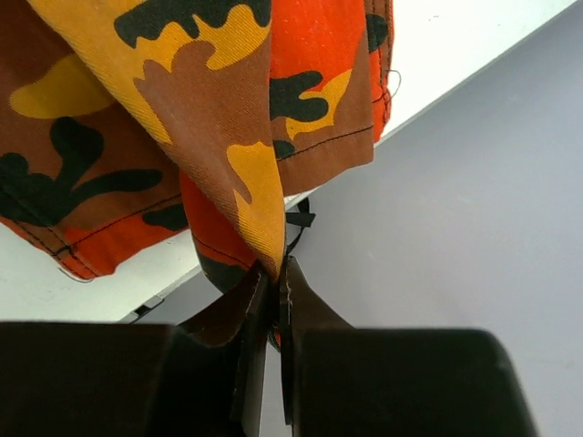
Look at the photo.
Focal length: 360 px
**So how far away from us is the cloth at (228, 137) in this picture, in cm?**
The camera is 12.8 cm from the cloth at (228, 137).

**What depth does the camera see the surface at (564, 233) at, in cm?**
I'd say 19.7 cm.

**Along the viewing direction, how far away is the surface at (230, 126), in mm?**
I'd say 128 mm.

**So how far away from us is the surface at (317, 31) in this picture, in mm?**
139 mm.

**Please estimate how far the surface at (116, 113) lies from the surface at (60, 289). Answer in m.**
Best guess: 0.097 m.

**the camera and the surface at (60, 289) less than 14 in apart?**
yes

